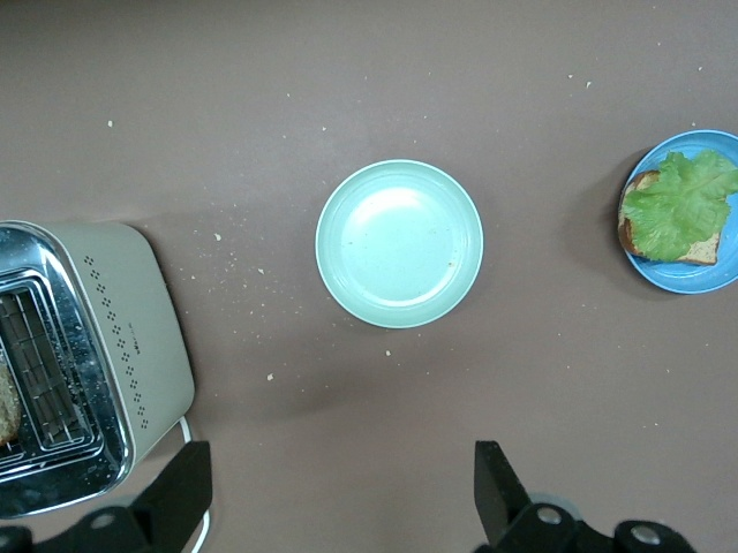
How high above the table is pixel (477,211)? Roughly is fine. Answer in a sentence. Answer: Pixel (477,211) is 22mm above the table.
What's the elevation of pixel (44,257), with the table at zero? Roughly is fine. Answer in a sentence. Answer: Measured up from the table, pixel (44,257) is at 182mm.
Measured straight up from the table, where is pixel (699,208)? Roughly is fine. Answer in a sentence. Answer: Pixel (699,208) is 53mm above the table.
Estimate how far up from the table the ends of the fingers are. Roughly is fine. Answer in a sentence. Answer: The tool tip's height over the table is 392mm.
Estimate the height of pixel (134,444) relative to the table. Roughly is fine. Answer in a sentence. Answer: Measured up from the table, pixel (134,444) is at 169mm.
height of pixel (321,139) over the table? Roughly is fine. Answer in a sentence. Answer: Relative to the table, the height of pixel (321,139) is 0mm.
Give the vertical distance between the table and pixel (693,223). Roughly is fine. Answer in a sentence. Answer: Relative to the table, the height of pixel (693,223) is 54mm.
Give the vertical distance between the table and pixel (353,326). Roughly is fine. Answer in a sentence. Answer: Pixel (353,326) is 0mm above the table.
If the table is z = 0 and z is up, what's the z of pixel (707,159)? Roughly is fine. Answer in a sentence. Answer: Measured up from the table, pixel (707,159) is at 46mm.
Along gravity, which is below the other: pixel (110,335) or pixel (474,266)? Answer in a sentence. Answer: The one that's lower is pixel (474,266).
